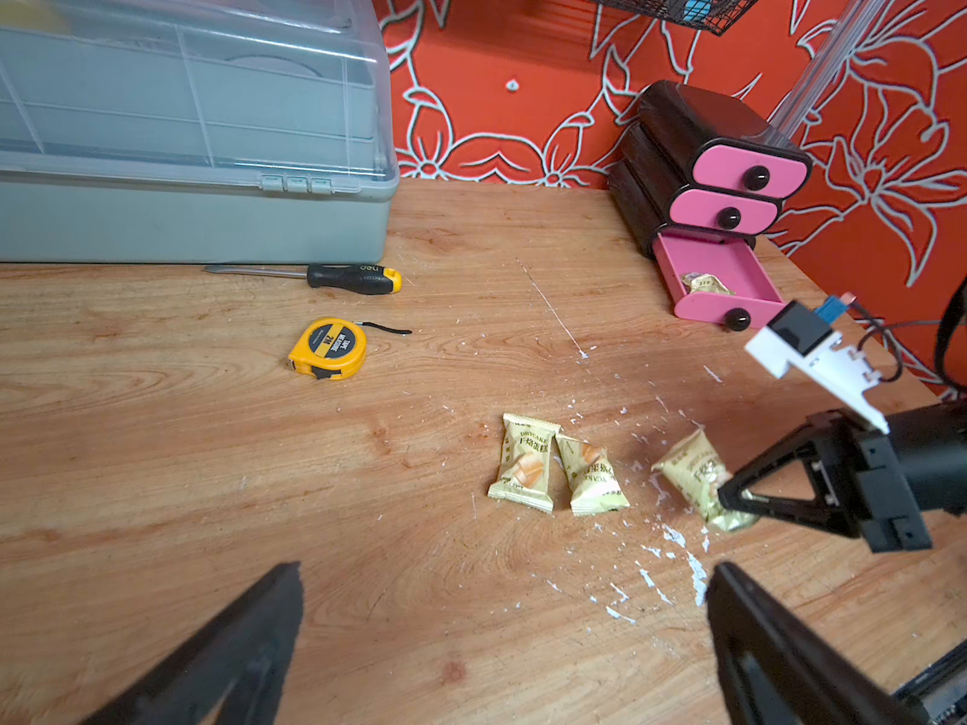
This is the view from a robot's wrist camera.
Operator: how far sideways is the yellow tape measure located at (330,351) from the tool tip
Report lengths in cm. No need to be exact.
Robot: left by 15 centimeters
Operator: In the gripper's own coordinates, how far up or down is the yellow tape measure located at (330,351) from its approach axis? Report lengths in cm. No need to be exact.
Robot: down by 8 centimeters
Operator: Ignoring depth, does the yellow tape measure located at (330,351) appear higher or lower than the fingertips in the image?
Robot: higher
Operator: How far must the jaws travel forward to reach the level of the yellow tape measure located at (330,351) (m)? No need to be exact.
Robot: 0.27 meters
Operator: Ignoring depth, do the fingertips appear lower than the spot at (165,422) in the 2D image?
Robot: yes
